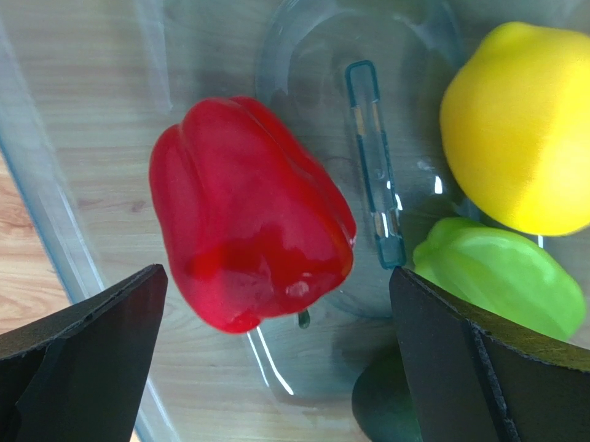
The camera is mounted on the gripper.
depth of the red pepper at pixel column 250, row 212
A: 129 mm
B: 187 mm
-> A
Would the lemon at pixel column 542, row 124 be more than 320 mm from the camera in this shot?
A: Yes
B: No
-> B
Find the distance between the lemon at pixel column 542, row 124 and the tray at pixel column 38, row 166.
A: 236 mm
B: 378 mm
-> A
